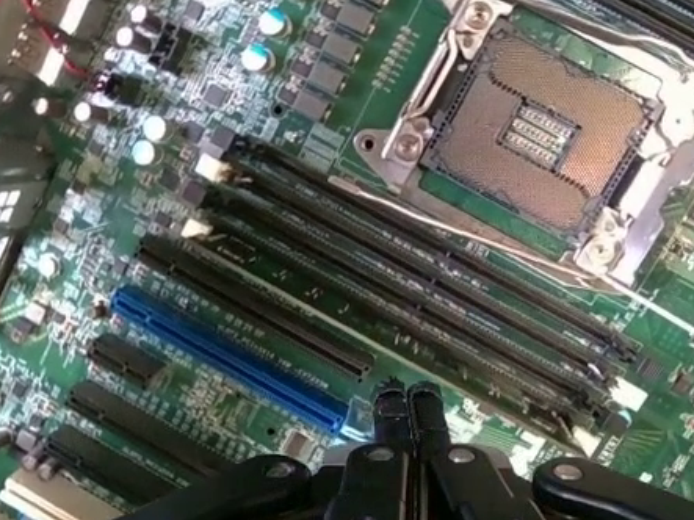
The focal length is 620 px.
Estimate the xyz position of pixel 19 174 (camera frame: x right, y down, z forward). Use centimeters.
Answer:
(-10.9, -2.8, 20.5)

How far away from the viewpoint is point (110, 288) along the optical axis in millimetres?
224

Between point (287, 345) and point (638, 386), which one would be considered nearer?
point (638, 386)

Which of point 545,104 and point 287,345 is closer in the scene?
point 545,104

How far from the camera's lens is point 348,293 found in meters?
0.204

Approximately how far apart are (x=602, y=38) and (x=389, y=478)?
153 mm

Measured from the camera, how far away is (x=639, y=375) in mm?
193

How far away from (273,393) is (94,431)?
0.076m

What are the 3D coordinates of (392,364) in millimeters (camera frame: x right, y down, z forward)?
(16, 36, 213)

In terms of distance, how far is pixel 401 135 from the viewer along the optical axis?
0.194 metres

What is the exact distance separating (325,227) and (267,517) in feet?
0.389

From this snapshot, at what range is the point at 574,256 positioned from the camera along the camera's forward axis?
19.7cm

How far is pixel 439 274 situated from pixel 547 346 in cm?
4.2

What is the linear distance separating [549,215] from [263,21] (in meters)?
0.110

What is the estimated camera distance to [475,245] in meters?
0.201

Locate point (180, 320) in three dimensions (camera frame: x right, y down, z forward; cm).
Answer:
(-5.7, 2.1, 21.6)

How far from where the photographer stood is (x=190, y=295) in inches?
8.68

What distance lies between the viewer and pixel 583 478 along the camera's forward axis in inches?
3.98

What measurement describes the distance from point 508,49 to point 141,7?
11.8 centimetres

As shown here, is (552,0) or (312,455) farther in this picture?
(312,455)

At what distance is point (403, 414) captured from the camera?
5.40 inches
